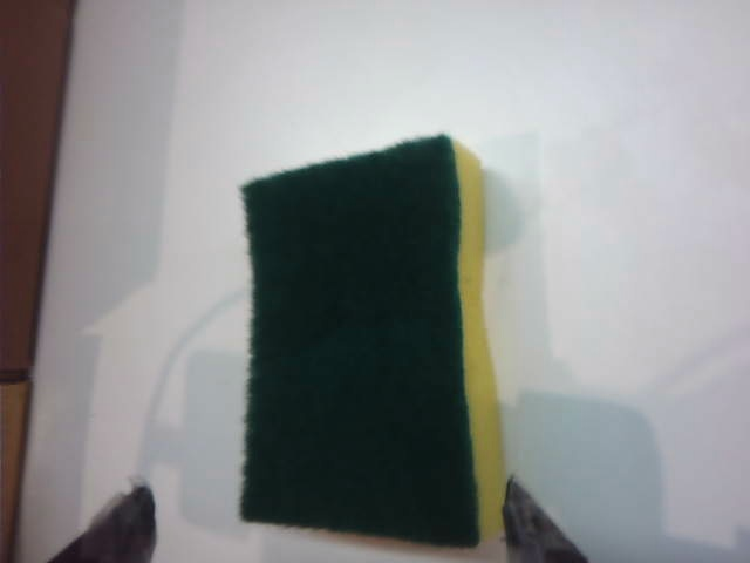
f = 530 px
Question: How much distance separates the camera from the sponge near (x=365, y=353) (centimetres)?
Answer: Maybe 14.7 cm.

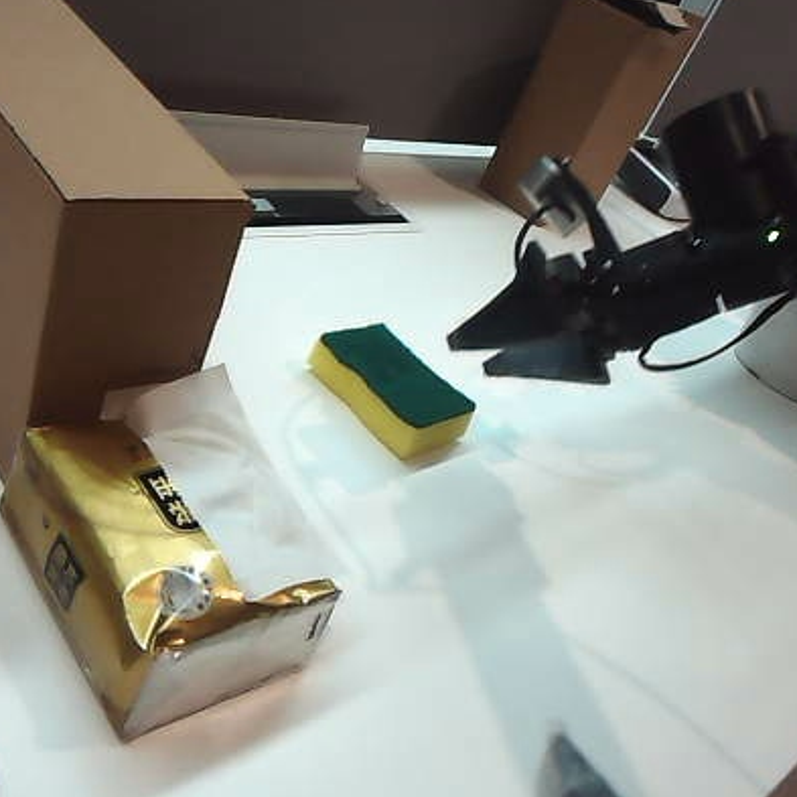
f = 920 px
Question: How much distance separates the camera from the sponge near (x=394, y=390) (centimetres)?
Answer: Maybe 62.0 cm.

